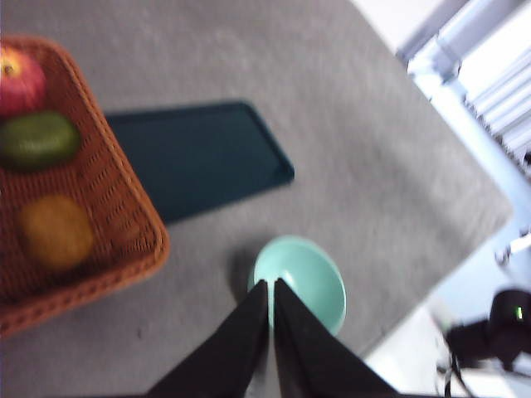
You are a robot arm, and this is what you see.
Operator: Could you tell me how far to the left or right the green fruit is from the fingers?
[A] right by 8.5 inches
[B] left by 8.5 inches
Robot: B
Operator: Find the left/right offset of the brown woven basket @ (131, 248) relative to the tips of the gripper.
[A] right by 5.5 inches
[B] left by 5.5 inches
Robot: B
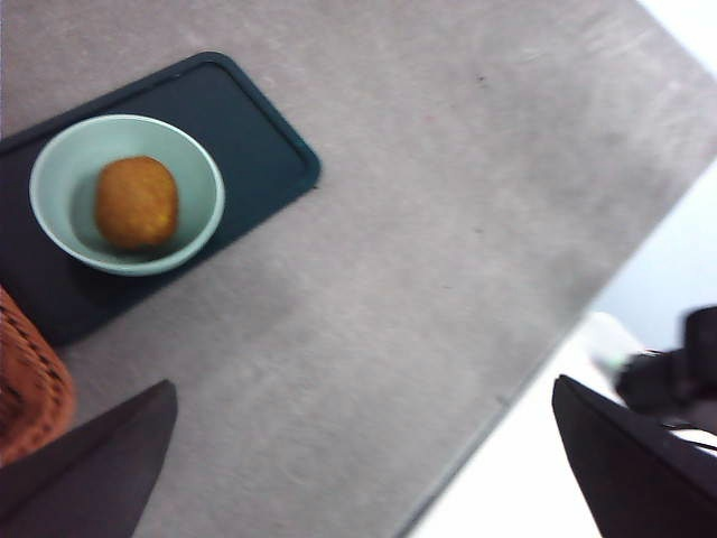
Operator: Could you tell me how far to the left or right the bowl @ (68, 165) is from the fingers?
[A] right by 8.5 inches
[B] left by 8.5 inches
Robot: B
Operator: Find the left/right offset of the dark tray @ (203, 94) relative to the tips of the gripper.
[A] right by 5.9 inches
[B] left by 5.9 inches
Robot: B
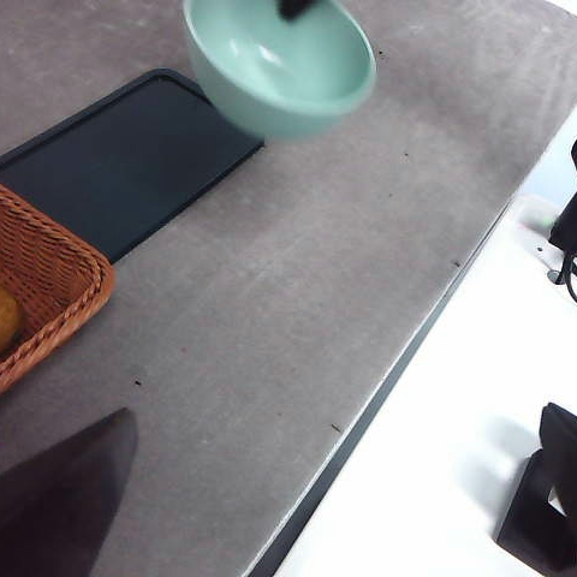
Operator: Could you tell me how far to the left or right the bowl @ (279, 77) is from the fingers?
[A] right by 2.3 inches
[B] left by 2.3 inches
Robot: B
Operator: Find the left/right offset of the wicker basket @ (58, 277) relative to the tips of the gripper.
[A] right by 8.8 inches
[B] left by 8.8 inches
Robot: B
